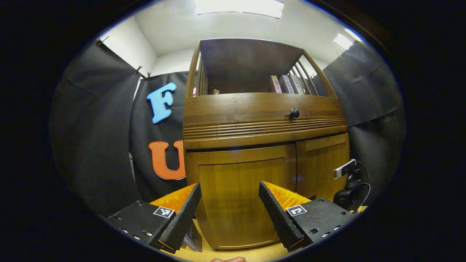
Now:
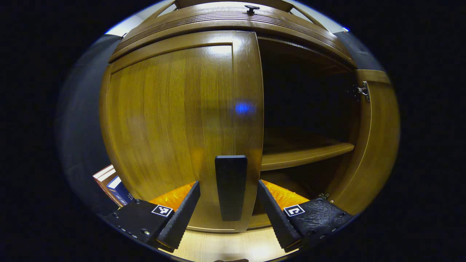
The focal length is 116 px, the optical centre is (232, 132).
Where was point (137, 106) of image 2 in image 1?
[237, 192]
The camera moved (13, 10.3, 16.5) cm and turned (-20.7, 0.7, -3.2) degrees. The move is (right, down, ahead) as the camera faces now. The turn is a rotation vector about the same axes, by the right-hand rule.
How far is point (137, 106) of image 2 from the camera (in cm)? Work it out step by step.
Match in image 1: (237, 192)
Lens distortion: too large to triangulate
Depth ~ 11.4 cm
